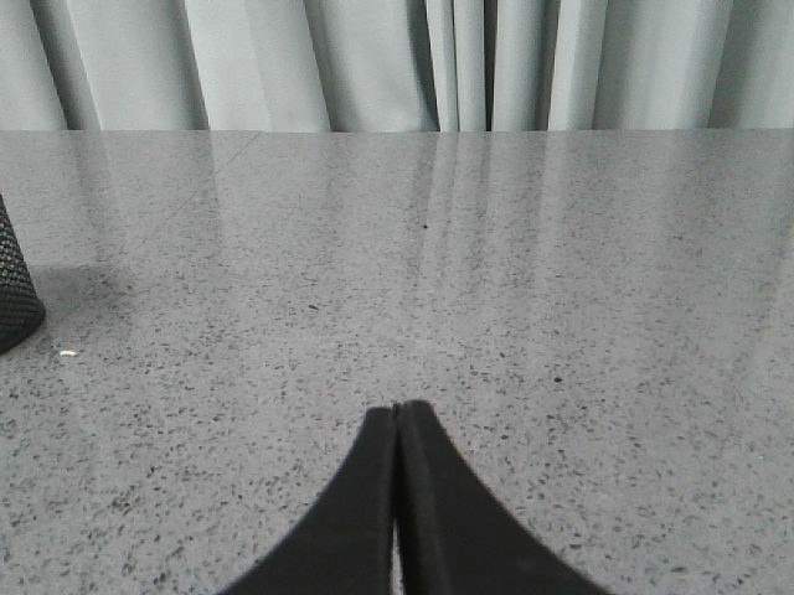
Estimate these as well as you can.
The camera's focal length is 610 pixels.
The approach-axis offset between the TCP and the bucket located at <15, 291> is 0.165 m.
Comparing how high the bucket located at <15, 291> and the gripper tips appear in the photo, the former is higher.
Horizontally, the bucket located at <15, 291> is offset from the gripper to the left.
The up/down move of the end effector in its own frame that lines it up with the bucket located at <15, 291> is 0.030 m down.
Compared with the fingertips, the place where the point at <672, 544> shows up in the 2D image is lower.
